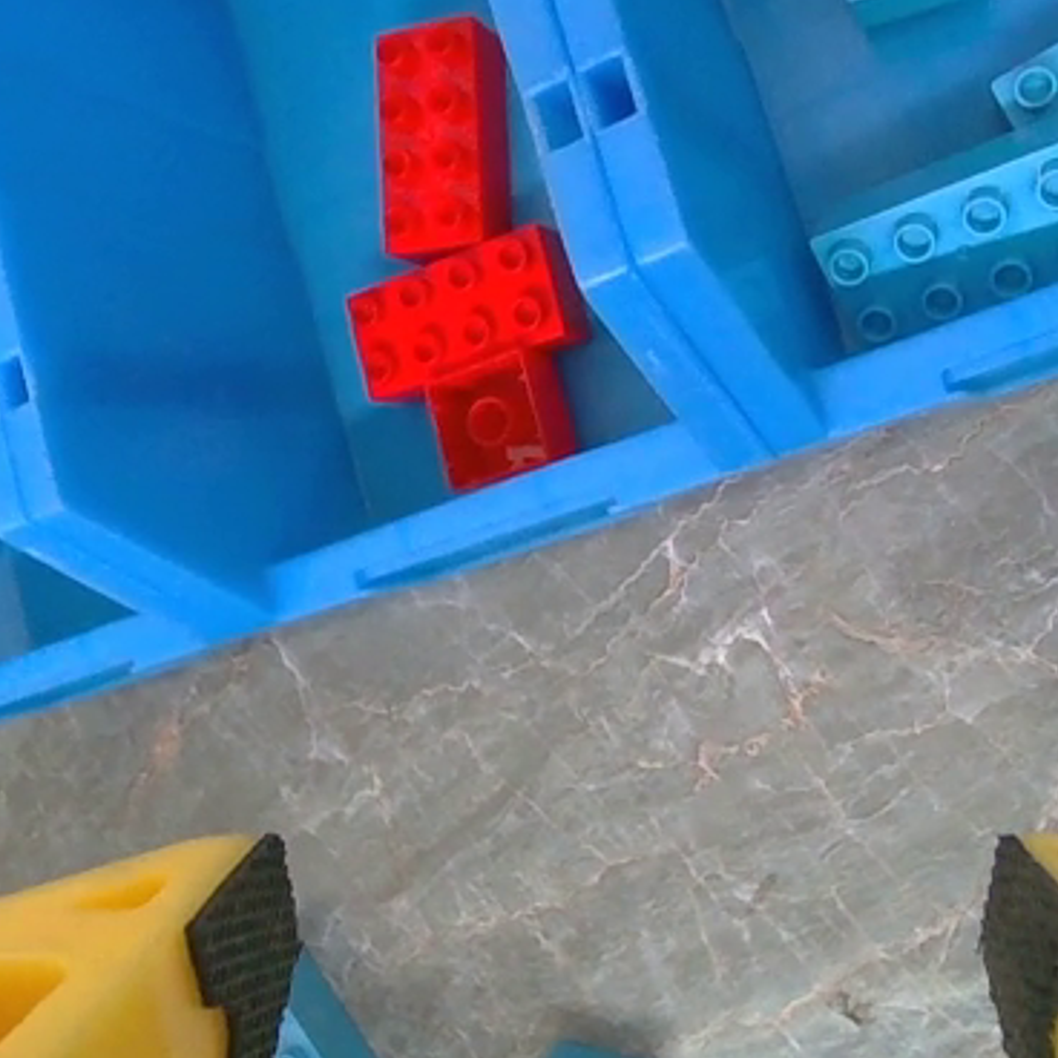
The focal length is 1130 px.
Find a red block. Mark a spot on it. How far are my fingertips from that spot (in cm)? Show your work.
Where the fingertips would meet: pixel (637, 884), depth ~ 9.3 cm
Red block: pixel (444, 153), depth ~ 31.1 cm
Ahead = object depth - fingertip depth = 31.1 - 9.3 = 21.8 cm
Right of the fingertips ~ -5.3 cm
Down from the fingertips ~ -12.1 cm
Straight-line distance = sqrt(ahead**2 + right**2 + down**2) = sqrt(21.8**2 + (-5.3)**2 + (-12.1)**2) = 25.5 cm
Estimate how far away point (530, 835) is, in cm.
33.1
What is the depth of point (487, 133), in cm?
31.4
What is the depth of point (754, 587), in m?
0.305
